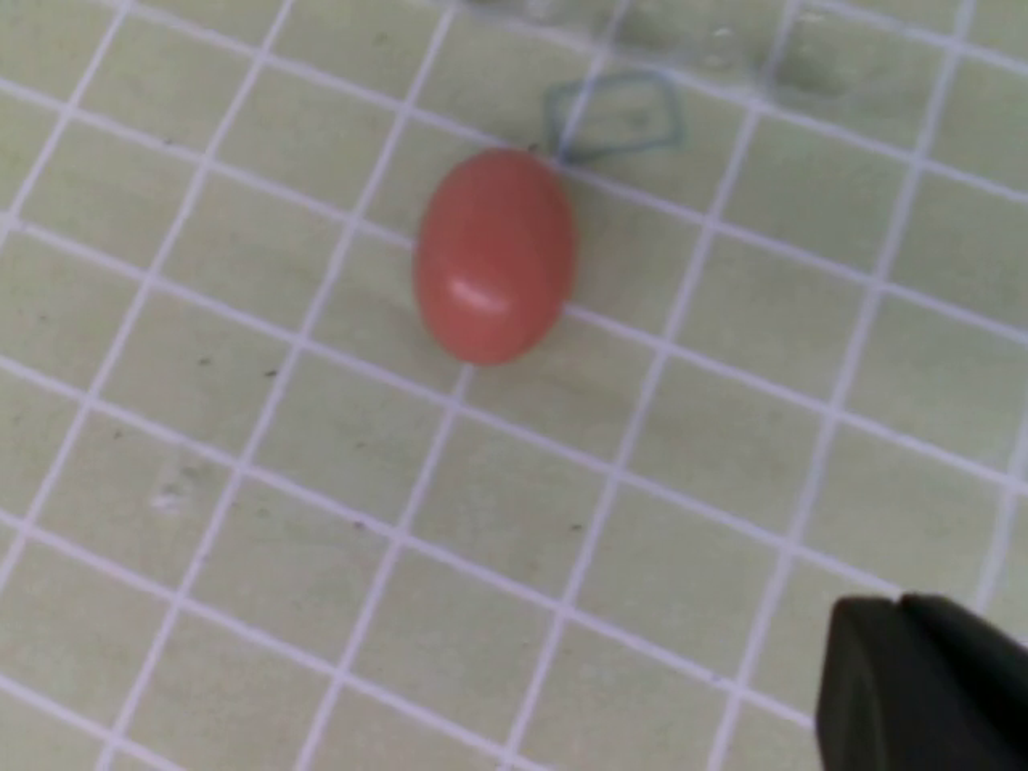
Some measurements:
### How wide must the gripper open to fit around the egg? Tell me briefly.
Around 4.1cm across.

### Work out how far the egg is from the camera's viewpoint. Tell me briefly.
24.0cm.

